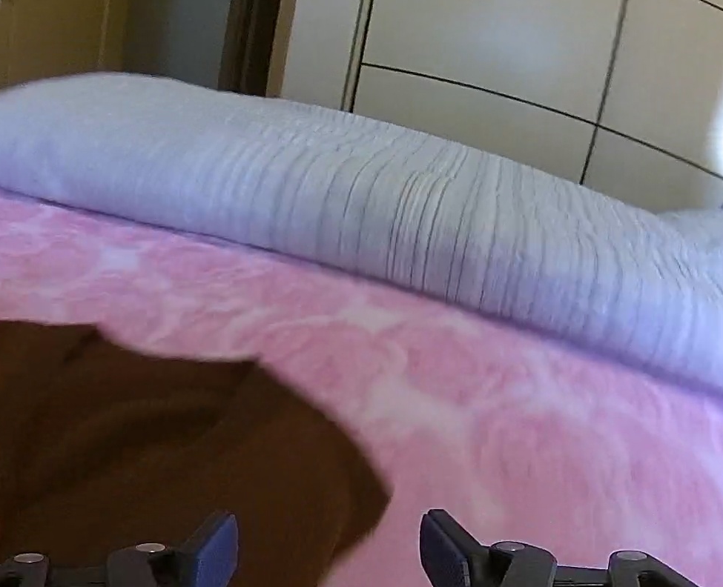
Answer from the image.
In this picture, how far from the camera is the surface at x=468, y=433? About 32.7 cm
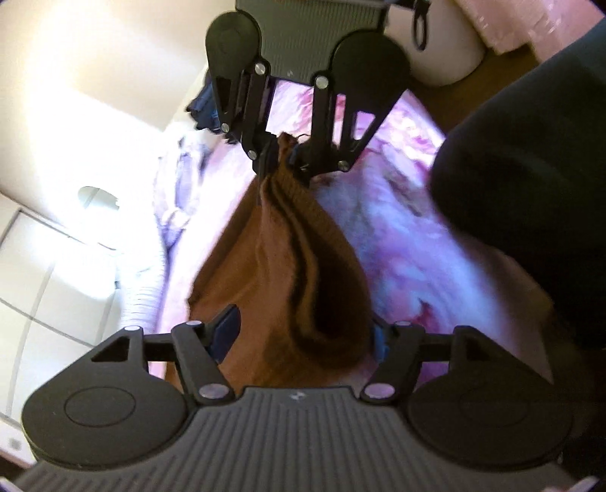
In this picture, how far from the camera is the surface at x=250, y=466? About 3.9 cm
